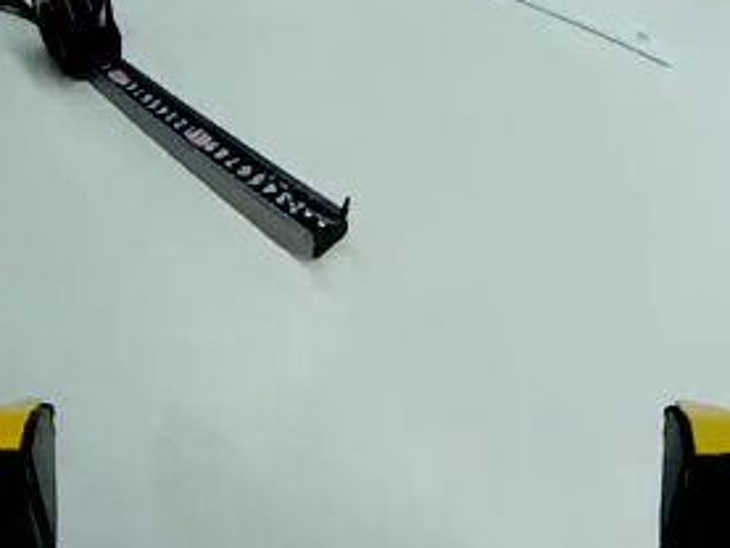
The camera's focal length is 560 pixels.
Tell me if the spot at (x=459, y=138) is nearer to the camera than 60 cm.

yes

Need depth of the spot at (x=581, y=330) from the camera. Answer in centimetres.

26 cm

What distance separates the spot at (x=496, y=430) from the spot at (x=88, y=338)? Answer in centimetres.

18 cm

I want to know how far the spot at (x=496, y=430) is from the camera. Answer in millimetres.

222 mm

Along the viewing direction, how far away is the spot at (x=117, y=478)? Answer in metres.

0.19 m

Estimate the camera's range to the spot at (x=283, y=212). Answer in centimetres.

27 cm

